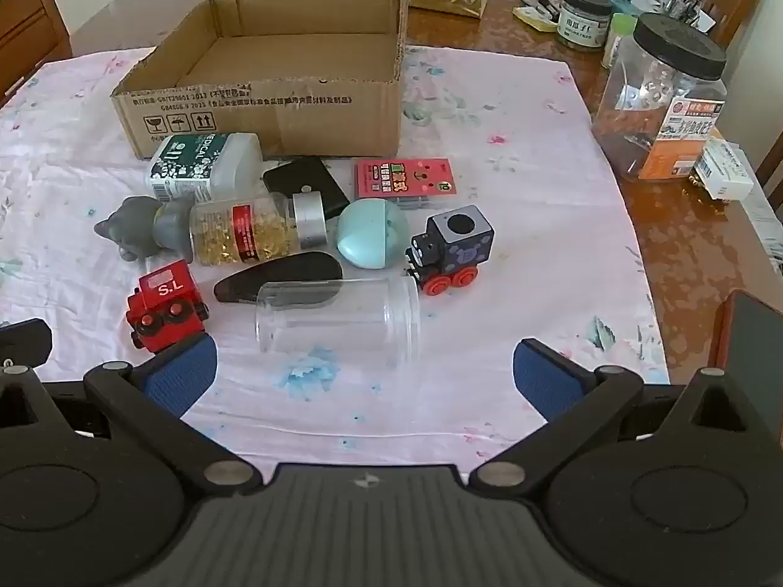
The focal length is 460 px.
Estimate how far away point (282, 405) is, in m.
0.254
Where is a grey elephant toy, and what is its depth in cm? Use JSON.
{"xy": [141, 229], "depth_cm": 29.8}
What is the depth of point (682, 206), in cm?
36.4
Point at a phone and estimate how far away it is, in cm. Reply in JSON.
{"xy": [753, 359], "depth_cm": 24.3}
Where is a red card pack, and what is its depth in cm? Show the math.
Location: (403, 176)
Opposite edges: (355, 179), (453, 178)
Apparent size = √((453 − 355)² + (179 − 178)²) = 98 px
Actual size ≈ 7.8 cm
Distance from the camera = focal length × actual size ÷ apparent size = 460 × 7.8 ÷ 98 = 36.6 cm
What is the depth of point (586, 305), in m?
0.294
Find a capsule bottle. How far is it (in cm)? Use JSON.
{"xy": [252, 232], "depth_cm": 29.4}
